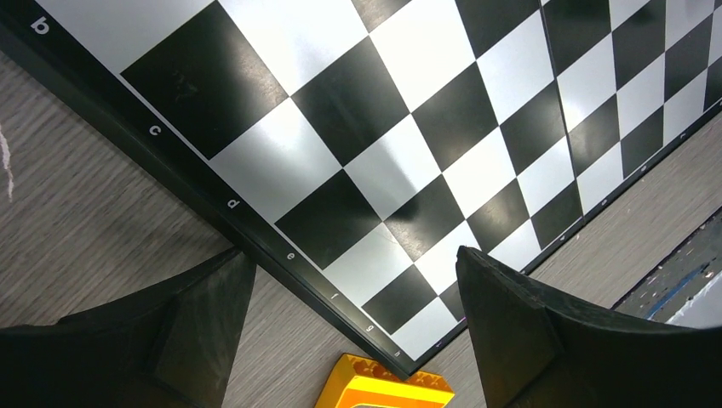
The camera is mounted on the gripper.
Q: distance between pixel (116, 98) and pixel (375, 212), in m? 0.100
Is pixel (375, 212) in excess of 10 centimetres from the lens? Yes
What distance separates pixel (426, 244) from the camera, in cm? 17.9
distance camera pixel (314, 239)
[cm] 15.4
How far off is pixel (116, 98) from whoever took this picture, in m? 0.107
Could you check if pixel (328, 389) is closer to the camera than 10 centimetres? No
